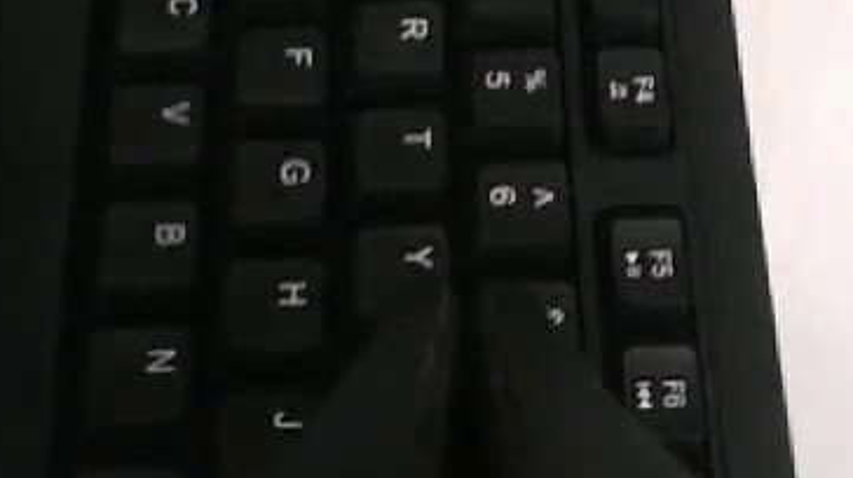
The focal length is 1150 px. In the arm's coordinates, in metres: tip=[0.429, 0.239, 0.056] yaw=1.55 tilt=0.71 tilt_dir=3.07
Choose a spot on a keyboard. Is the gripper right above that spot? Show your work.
Keyboard: pixel (303, 5)
Where the gripper would land: (437, 448)
Error right in the picture ~ -0.023 m
Error up in the picture ~ 0.070 m
Picture right, in the arm's axes = (cos(yaw), sin(yaw)) = (cos(1.55), sin(1.55)) = (0.021, 1.000)
Picture up, in the arm's axes = (-sin(yaw), cos(yaw)) = (-1.000, 0.021)
Move = error right * picture right + error up * picture up = -0.023 * (0.021, 1.000) + 0.070 * (-1.000, 0.021) = (-0.070, -0.022) m
New position = tip + move = (0.429, 0.239) + (-0.070, -0.022) = (0.359, 0.217) m
Length of the move = sqrt((-0.070)**2 + (-0.022)**2) = 0.073 m
Lined up (within 0.02 m)? 0.073 >= 0.02, so no
